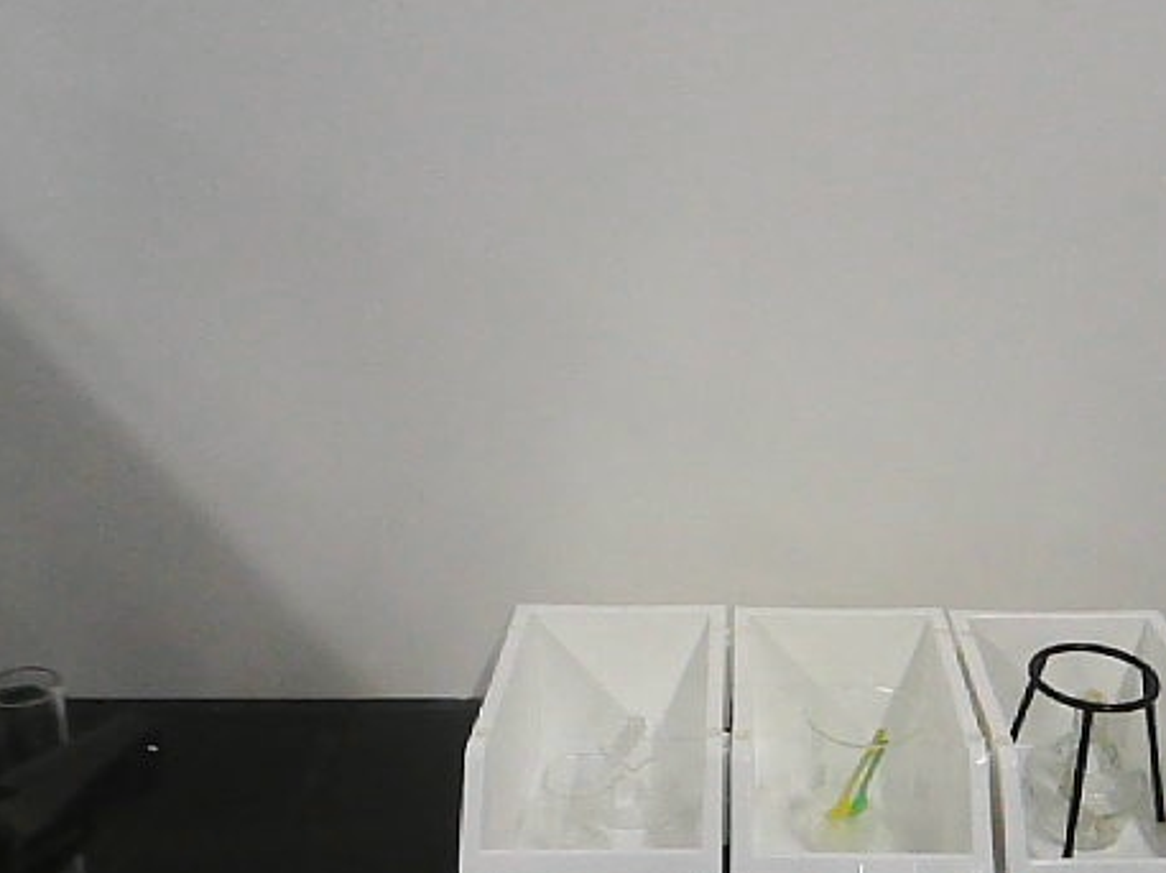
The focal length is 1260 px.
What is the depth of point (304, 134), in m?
0.846
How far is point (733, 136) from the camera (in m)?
0.840
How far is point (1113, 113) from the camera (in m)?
0.838
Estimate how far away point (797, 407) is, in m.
0.919
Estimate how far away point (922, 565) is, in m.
0.967
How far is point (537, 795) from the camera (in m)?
0.889
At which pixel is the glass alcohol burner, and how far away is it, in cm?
(1108, 813), 85.7 cm
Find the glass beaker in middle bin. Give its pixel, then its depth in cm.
(853, 736), 92.7 cm
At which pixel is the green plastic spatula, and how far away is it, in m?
(858, 797), 0.837 m
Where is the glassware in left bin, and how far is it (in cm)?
(593, 797), 86.3 cm
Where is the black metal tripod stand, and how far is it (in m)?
(1037, 667), 0.906 m
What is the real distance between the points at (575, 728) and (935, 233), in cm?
44.4
